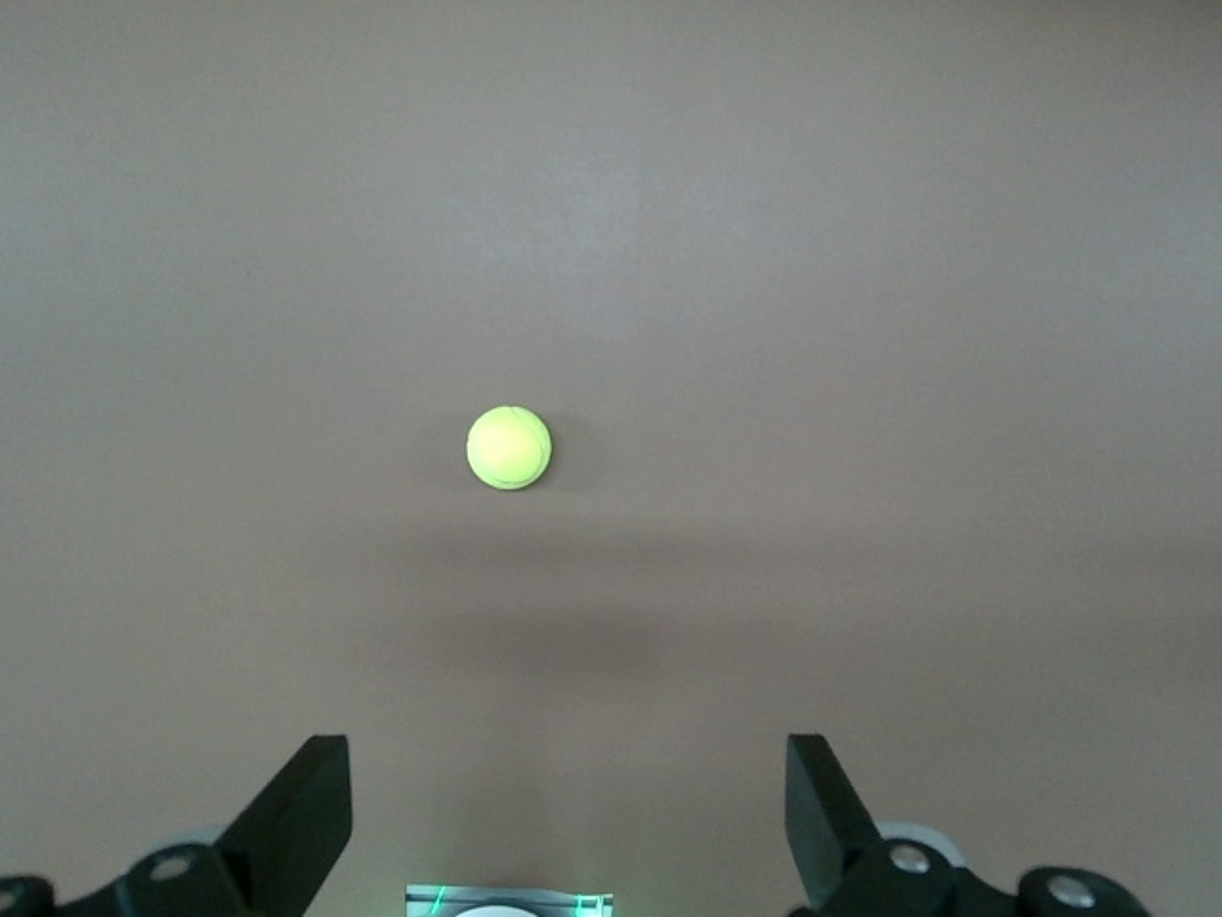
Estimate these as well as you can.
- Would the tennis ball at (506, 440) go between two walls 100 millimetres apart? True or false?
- true
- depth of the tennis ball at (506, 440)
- around 0.570 metres
